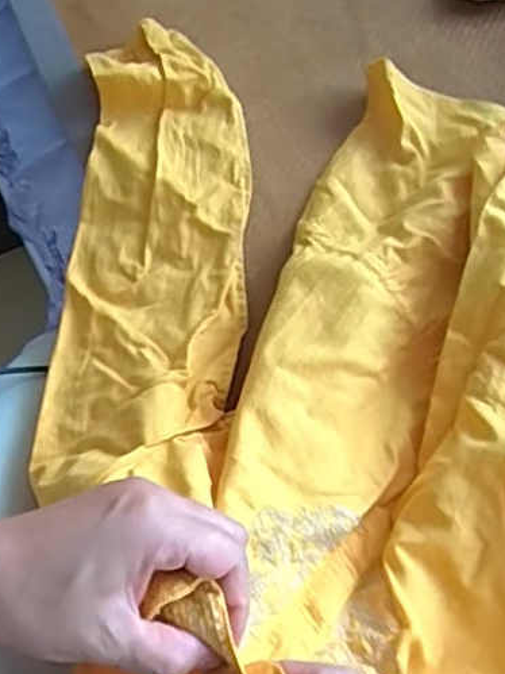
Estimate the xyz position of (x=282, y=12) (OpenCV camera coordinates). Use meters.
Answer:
(0.030, -0.318, 0.753)

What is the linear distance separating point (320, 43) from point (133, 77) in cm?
19.4

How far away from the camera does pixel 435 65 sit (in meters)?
0.727

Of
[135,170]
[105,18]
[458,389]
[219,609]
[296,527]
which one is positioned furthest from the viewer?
[105,18]

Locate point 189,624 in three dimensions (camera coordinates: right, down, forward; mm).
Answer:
(-26, 119, 326)

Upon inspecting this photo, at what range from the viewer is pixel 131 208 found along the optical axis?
651 millimetres

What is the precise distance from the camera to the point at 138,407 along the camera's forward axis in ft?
1.735

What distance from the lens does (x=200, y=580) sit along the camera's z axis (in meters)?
0.329

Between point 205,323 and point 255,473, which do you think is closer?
point 255,473

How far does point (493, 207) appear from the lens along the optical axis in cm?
56.2

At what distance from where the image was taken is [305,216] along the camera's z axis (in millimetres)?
628

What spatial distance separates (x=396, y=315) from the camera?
56.6 centimetres

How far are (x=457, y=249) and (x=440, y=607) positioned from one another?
0.874 ft

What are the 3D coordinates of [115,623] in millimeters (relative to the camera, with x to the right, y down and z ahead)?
(-54, 112, 310)

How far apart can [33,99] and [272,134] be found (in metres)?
0.239

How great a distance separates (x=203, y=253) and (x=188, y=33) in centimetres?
25.8

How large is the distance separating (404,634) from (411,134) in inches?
15.78

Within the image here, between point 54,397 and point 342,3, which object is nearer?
point 54,397

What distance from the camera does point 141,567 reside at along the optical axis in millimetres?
313

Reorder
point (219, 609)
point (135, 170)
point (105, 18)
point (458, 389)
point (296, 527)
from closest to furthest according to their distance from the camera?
point (219, 609) → point (296, 527) → point (458, 389) → point (135, 170) → point (105, 18)

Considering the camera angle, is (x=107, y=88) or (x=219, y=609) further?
(x=107, y=88)

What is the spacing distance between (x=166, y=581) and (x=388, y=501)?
239mm

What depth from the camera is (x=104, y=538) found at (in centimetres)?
30.8
